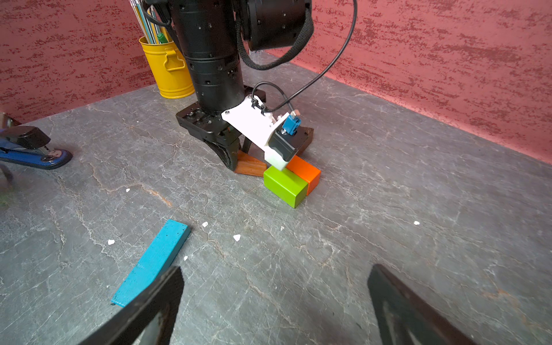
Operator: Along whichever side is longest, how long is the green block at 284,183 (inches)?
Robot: ~2.6 inches
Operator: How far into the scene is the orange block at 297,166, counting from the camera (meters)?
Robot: ~0.292 meters
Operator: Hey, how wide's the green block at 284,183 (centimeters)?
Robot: ~3.8 centimeters
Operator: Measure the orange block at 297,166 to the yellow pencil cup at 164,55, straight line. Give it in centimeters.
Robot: ~38.1 centimeters
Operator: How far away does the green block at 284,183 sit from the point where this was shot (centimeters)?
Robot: ~27.0 centimeters
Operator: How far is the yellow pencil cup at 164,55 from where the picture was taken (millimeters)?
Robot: ~424 millimeters
